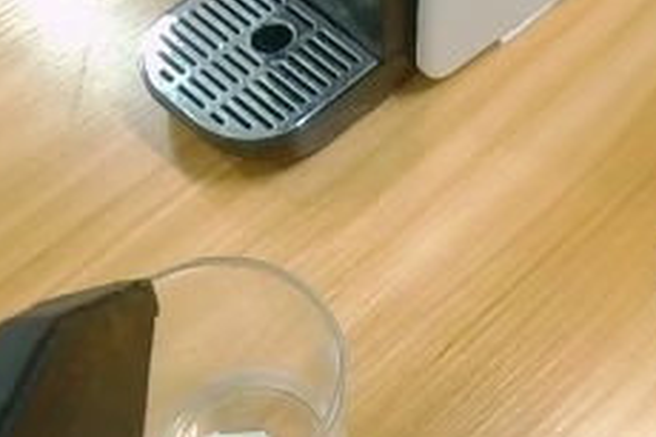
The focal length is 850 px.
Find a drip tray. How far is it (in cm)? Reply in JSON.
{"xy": [243, 64], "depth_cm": 34.6}
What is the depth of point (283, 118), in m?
0.335
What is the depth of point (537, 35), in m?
0.386
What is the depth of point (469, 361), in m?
0.317
